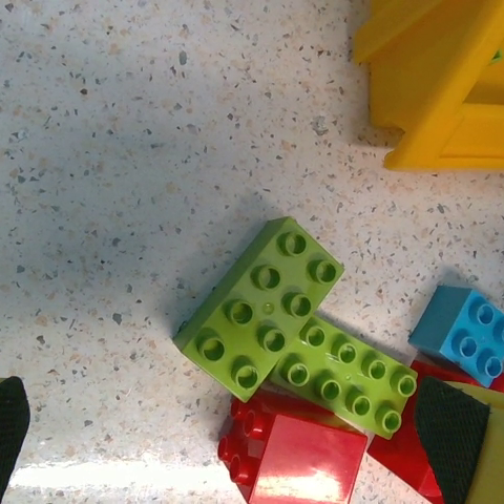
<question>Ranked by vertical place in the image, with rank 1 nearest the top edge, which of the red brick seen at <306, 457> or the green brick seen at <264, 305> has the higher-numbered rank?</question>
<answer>the red brick</answer>
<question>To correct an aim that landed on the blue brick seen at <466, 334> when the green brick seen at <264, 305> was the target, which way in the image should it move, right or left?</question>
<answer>left</answer>
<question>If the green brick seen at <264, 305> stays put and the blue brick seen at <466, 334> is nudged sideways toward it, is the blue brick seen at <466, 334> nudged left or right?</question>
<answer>left</answer>
